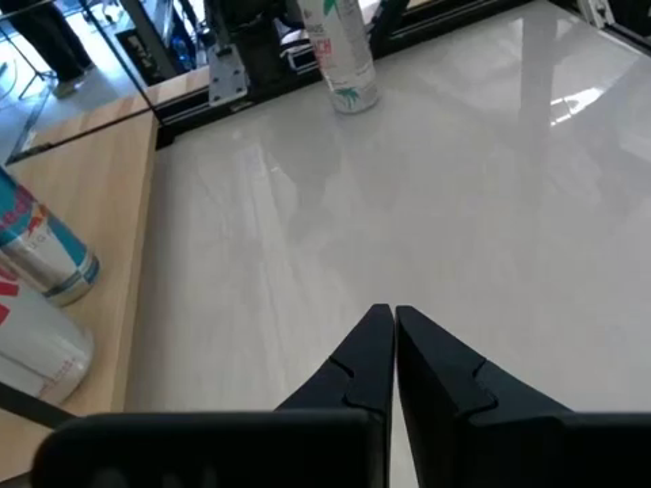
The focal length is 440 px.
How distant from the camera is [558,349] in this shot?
26.2 centimetres

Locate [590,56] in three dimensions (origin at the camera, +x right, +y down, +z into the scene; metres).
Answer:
(0.273, -0.194, 0.436)

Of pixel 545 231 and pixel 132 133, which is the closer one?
pixel 545 231

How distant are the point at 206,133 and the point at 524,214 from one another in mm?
392

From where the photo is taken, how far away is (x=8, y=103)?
2.919m

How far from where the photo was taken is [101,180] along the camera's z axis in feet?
1.501

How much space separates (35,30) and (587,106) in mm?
3346

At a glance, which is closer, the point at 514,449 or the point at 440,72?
the point at 514,449

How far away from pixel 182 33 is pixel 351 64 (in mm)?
1808

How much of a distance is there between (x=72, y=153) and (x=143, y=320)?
258mm

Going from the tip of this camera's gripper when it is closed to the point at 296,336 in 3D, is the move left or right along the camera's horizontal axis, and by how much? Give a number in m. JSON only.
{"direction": "left", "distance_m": 0.037}

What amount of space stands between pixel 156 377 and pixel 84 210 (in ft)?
0.622

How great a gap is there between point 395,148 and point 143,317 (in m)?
0.276

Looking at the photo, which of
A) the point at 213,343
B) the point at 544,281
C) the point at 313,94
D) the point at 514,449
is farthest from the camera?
the point at 313,94

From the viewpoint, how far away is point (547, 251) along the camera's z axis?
1.007 feet

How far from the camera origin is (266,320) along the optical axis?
33.9cm

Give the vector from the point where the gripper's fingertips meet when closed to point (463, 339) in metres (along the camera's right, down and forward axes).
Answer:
(0.075, 0.043, 0.176)

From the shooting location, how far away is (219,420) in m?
0.036

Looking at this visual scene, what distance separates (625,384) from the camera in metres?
0.238

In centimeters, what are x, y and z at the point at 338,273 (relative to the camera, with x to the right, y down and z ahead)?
(1.1, 2.3, 35.0)

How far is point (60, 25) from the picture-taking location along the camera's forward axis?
111.86 inches

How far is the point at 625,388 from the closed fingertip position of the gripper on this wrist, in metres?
0.210

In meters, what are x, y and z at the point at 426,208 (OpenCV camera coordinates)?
(0.086, -0.030, 0.367)

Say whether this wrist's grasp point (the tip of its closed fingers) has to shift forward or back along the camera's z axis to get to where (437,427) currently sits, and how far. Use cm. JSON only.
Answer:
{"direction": "back", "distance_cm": 4.0}

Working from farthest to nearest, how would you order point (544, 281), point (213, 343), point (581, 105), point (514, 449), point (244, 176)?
point (244, 176) → point (581, 105) → point (213, 343) → point (544, 281) → point (514, 449)

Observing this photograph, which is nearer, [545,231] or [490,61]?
[545,231]

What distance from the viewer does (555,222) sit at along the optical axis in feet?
1.050
